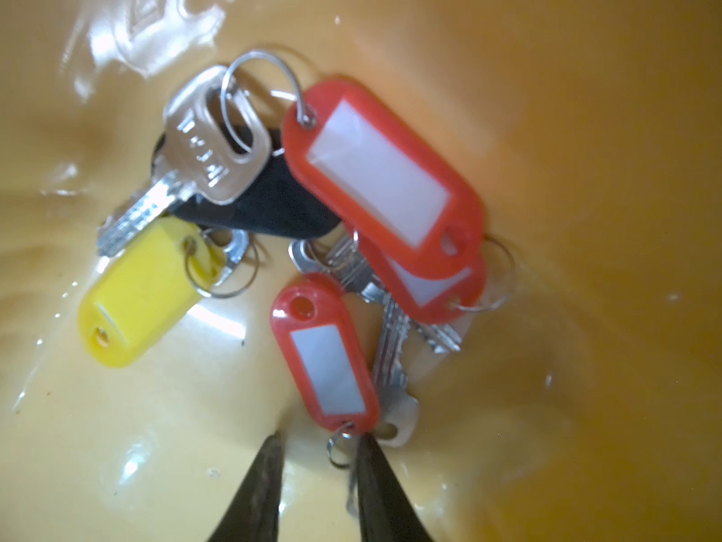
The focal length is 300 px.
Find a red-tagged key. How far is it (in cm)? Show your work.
Position in the image: (311, 322)
Opposite edges: (291, 373), (360, 347)
Size in pixels = √((360 - 291)² + (373 - 347)²) = 74 px
Physical size ≈ 2.0 cm
Depth = focal length · physical size / size in pixels = 300 · 2.0 / 74 = 8.1 cm
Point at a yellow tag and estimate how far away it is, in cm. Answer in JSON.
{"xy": [143, 296], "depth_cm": 8.2}
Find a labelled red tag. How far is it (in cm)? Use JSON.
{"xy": [423, 296], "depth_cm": 7.5}
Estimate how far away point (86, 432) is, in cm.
10.0
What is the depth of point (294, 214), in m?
0.072
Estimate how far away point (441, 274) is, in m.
0.072
